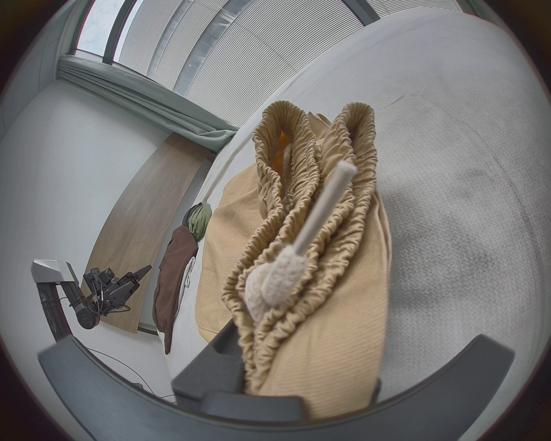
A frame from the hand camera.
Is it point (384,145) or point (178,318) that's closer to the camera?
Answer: point (384,145)
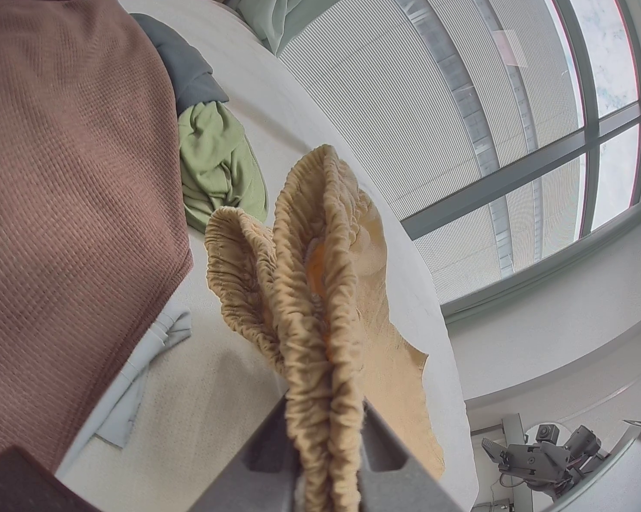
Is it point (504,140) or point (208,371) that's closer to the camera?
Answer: point (208,371)
